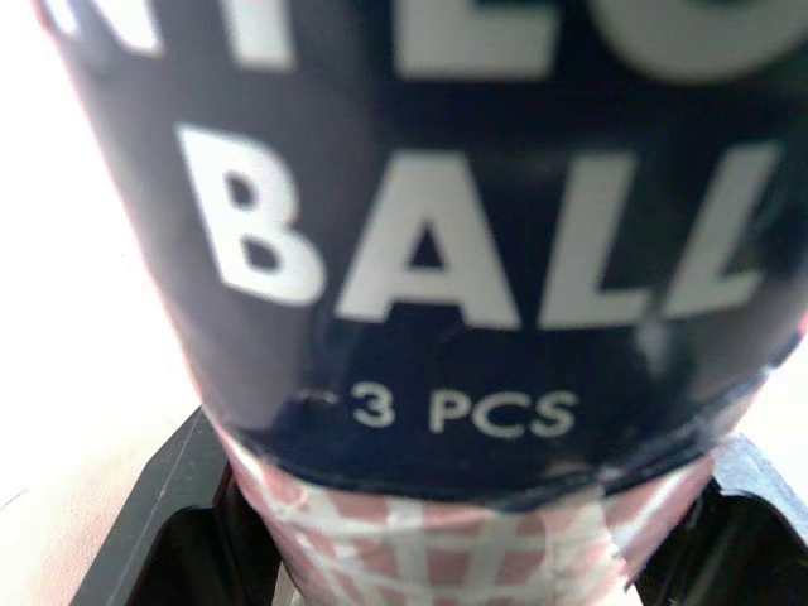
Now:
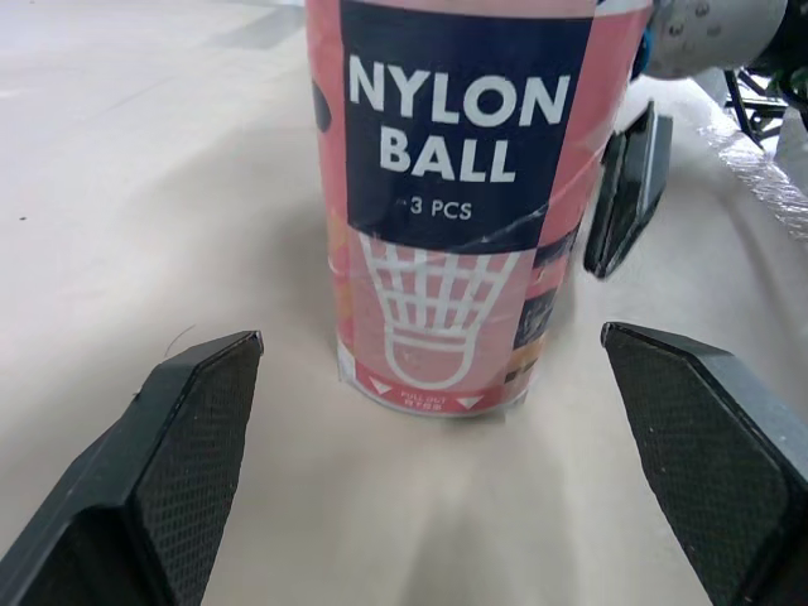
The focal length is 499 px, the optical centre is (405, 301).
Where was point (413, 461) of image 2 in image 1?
out of view
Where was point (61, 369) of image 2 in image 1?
out of view
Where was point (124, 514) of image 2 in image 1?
on the gripper
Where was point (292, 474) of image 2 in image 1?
out of view
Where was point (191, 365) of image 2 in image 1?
on the gripper
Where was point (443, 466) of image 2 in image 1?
out of view
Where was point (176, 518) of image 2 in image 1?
on the gripper
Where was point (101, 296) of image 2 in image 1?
out of view
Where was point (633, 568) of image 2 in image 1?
out of view
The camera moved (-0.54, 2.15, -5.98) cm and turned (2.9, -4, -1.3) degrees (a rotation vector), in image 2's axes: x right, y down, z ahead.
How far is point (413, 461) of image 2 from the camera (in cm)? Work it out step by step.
Same point in image 1: out of view, so can't triangulate
Estimated depth: about 11.9 cm
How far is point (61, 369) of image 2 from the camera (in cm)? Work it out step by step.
Same point in image 1: out of view, so can't triangulate
Estimated depth: about 13.7 cm
